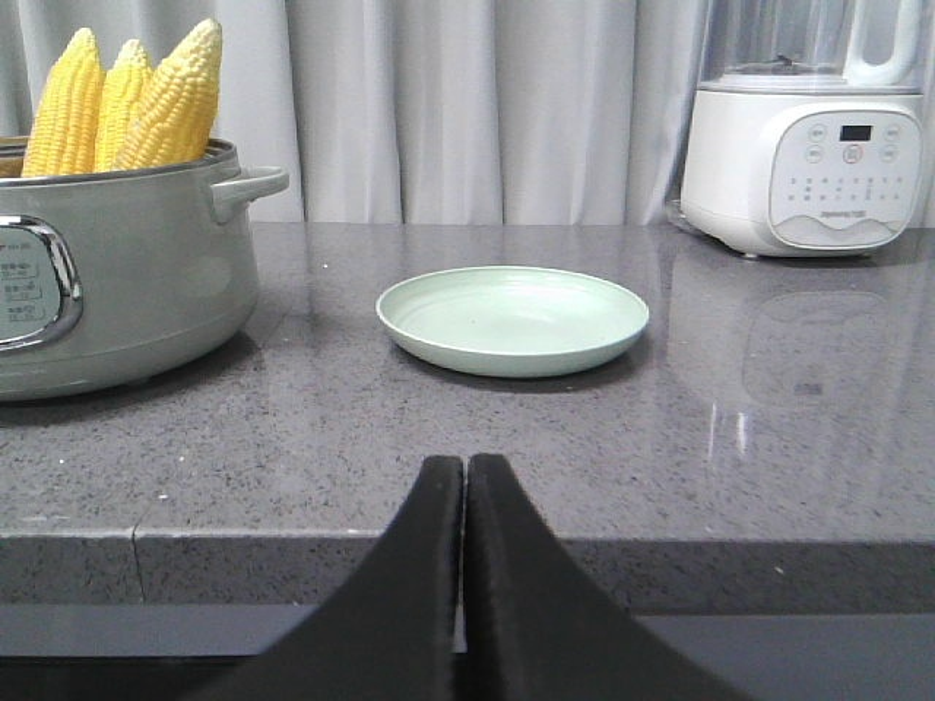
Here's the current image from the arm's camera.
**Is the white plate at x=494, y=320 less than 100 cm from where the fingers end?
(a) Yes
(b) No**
a

